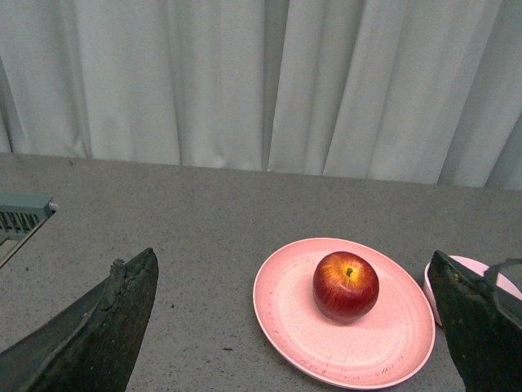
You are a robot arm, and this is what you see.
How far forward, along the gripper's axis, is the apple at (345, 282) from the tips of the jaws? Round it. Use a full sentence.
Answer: Counting only the direction the gripper points, the apple at (345, 282) is ahead of the jaw tips by 20 centimeters.
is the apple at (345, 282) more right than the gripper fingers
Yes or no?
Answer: Yes
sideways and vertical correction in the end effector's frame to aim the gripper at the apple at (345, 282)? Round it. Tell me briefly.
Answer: You'd move 9 centimeters to the right and 20 centimeters down.
